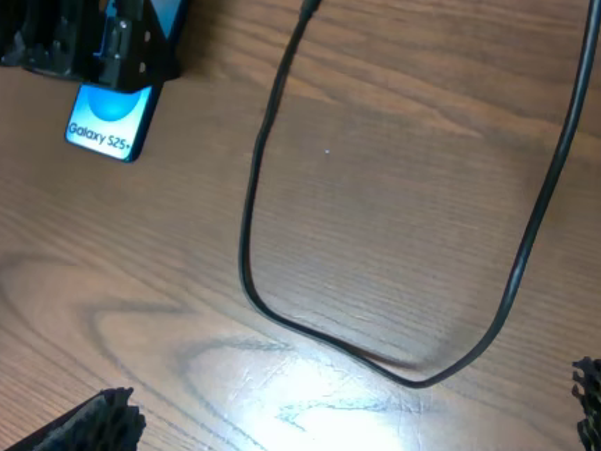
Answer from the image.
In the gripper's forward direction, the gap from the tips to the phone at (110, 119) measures 30.0 cm.
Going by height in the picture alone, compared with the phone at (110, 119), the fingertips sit lower.
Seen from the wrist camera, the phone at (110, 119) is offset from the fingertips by 18.7 cm left.
